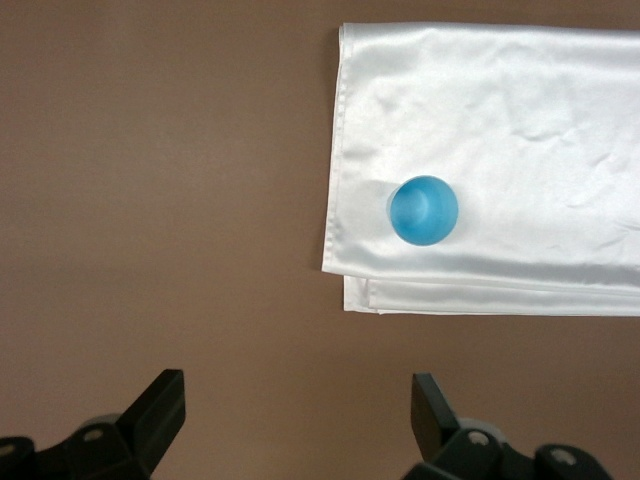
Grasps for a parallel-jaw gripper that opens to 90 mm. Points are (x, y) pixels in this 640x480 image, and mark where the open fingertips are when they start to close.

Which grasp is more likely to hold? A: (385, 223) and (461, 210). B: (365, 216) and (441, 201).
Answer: A

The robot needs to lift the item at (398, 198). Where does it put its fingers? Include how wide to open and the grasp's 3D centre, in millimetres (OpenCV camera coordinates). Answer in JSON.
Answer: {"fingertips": [[383, 217], [459, 202]], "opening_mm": 90, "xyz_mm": [115, -40, 452]}

